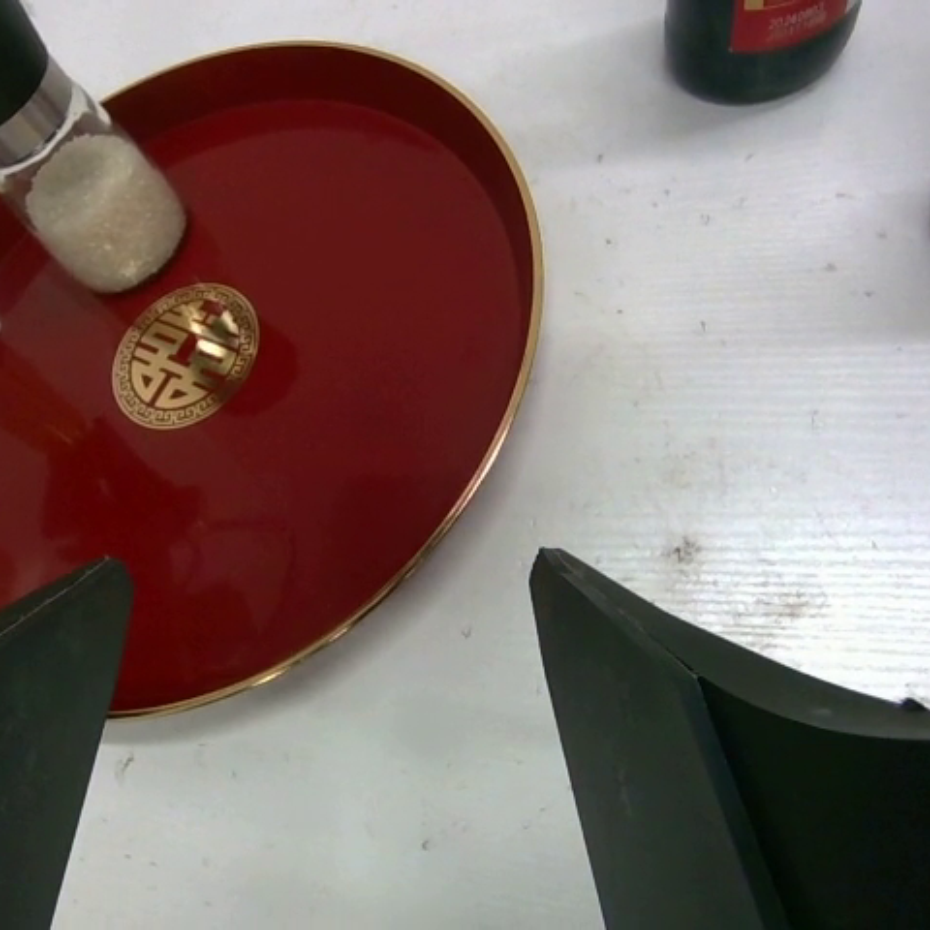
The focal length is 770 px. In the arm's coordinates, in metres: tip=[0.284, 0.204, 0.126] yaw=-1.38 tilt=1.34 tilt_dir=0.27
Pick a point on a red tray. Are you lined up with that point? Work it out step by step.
Red tray: pixel (276, 464)
Spot straight below the gripper: (456, 673)
Error right in the image ~ -0.061 m
Error up in the image ~ 0.081 m
Image right, in the arm's axes = (cos(yaw), sin(yaw)) = (cos(-1.38), sin(-1.38)) = (0.190, -0.982)
Image up, in the arm's axes = (-sin(yaw), cos(yaw)) = (0.982, 0.190)
Move = error right * image right + error up * image up = -0.061 * (0.190, -0.982) + 0.081 * (0.982, 0.190) = (0.068, 0.075) m
New position = tip + move = (0.284, 0.204) + (0.068, 0.075) = (0.352, 0.279) m
Distance to move = sqrt(0.068**2 + 0.075**2) = 0.101 m
Lined up (within 0.02 m)? 0.101 >= 0.02, so no
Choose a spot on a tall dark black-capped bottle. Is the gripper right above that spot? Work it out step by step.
Tall dark black-capped bottle: pixel (735, 49)
Spot straight below the gripper: (456, 673)
Error right in the image ~ 0.121 m
Error up in the image ~ 0.197 m
Image right, in the arm's axes = (cos(yaw), sin(yaw)) = (cos(-1.38), sin(-1.38)) = (0.190, -0.982)
Image up, in the arm's axes = (-sin(yaw), cos(yaw)) = (0.982, 0.190)
Move = error right * image right + error up * image up = 0.121 * (0.190, -0.982) + 0.197 * (0.982, 0.190) = (0.216, -0.081) m
New position = tip + move = (0.284, 0.204) + (0.216, -0.081) = (0.500, 0.123) m
Distance to move = sqrt(0.216**2 + (-0.081)**2) = 0.231 m
Lined up (within 0.02 m)? 0.231 >= 0.02, so no
